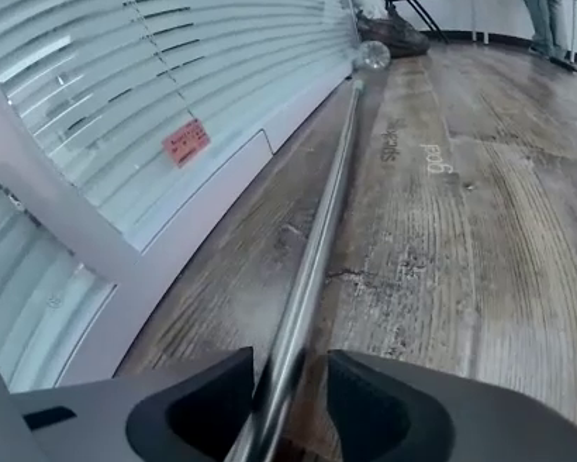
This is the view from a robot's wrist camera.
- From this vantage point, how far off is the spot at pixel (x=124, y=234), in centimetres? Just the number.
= 14.1
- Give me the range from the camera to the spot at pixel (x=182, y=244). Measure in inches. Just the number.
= 7.4
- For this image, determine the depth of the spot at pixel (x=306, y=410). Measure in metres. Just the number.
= 0.081
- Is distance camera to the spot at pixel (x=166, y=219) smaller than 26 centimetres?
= yes
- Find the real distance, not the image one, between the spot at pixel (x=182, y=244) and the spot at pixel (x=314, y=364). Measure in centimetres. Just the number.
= 15.4
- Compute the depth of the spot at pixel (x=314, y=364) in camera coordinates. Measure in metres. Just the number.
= 0.104
